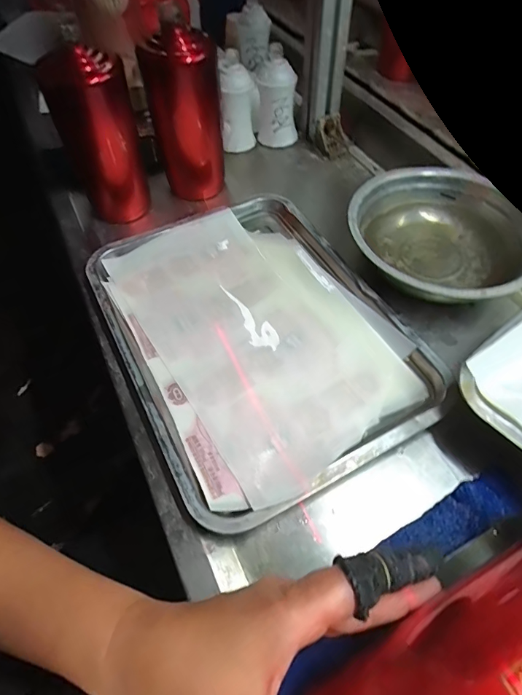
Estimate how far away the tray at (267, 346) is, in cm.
41.3
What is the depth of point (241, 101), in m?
0.548
